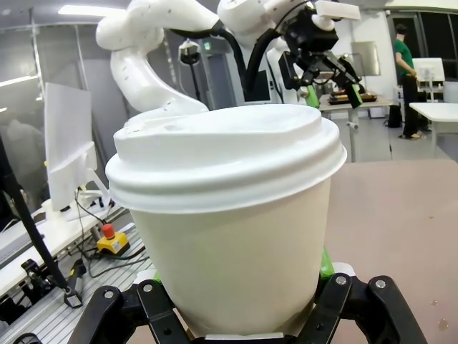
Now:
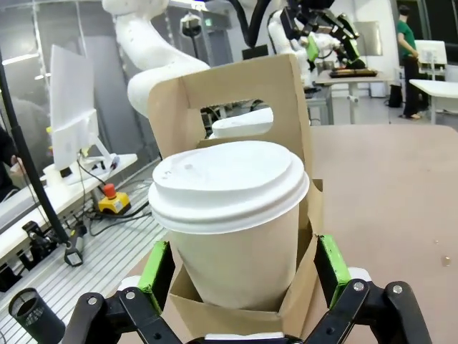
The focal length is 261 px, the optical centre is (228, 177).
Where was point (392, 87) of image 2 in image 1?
[391, 107]
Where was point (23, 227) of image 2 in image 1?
[22, 265]
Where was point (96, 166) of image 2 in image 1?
[94, 203]
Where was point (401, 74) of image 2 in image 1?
[400, 94]
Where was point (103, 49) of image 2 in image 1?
[102, 74]
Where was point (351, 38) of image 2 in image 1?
[354, 82]
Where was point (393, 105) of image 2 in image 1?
[393, 126]
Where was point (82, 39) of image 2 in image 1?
[81, 64]
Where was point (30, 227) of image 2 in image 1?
[29, 266]
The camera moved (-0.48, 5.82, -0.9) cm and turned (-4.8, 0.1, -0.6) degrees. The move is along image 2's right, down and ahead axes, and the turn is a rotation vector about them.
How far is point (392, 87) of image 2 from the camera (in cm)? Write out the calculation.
In image 1: (391, 107)
Lens distortion: too large to triangulate
Depth by eye ≈ 405.7 cm
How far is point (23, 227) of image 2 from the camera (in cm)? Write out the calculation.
In image 1: (22, 265)
Lens distortion: too large to triangulate
Depth by eye ≈ 59.8 cm
